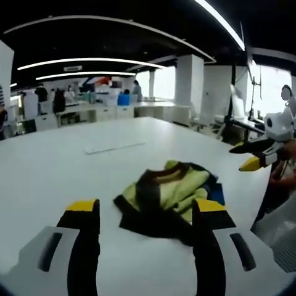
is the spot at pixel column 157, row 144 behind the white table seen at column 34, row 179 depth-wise yes
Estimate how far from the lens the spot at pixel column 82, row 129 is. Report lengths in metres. 0.859m
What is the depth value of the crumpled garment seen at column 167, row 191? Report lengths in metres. 0.283m
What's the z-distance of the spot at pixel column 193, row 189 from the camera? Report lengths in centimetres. 29.8cm
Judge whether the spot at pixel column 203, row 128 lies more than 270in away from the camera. no
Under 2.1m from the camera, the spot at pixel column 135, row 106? no
